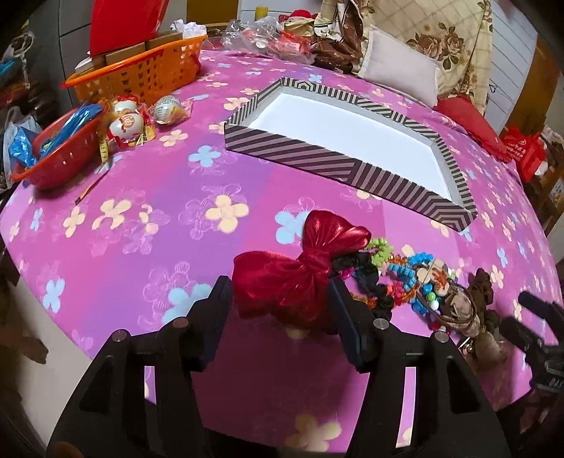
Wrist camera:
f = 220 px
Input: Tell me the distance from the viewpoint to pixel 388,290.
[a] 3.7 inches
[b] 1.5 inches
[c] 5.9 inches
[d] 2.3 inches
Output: [c] 5.9 inches
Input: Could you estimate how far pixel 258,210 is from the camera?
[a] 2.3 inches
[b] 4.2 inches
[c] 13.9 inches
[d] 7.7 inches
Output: [d] 7.7 inches
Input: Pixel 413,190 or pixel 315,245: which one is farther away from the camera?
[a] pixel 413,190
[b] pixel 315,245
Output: [a] pixel 413,190
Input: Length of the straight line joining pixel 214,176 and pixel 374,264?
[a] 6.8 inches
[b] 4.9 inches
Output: [a] 6.8 inches
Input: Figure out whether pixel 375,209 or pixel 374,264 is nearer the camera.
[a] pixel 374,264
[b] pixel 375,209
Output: [a] pixel 374,264
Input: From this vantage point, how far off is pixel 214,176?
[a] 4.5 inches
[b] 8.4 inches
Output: [b] 8.4 inches
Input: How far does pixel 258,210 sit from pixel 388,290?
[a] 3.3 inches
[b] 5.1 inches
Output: [b] 5.1 inches
